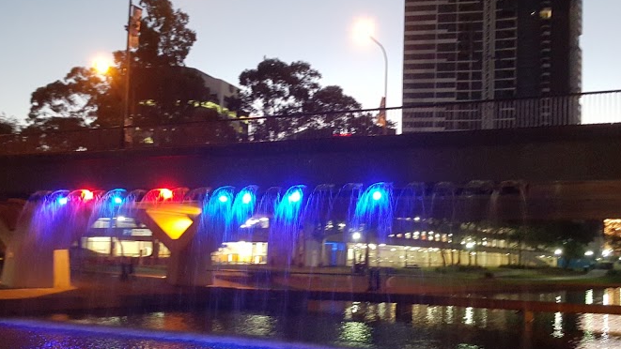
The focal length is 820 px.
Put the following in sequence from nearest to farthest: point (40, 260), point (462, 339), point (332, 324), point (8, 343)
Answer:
point (8, 343)
point (462, 339)
point (332, 324)
point (40, 260)

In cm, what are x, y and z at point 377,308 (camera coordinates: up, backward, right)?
(-722, -4417, 360)

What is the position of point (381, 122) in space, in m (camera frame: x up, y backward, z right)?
(2.01, -31.70, 2.75)

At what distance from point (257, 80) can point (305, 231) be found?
14977 millimetres

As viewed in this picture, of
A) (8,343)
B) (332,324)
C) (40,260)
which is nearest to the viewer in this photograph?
(8,343)

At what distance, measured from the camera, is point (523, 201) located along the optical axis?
3315cm

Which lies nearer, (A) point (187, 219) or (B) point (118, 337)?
(B) point (118, 337)

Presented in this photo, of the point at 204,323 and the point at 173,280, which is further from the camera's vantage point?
the point at 173,280

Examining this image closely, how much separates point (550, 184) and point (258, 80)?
49055mm

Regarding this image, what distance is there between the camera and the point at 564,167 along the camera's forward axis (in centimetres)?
2347

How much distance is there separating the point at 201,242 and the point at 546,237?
140ft

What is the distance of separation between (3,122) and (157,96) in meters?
20.2

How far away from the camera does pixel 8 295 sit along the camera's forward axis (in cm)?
3529

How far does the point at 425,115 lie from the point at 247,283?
24497 millimetres

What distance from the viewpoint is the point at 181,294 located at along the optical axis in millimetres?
40922

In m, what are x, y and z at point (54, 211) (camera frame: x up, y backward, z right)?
(-1.83, -41.00, -12.48)

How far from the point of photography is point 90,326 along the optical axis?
29.3 meters

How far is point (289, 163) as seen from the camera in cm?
2887

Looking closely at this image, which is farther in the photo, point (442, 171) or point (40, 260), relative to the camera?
point (40, 260)

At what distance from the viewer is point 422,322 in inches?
1393

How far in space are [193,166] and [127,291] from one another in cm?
1283

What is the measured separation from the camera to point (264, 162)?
29.5 m

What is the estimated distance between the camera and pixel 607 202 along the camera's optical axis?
31469mm
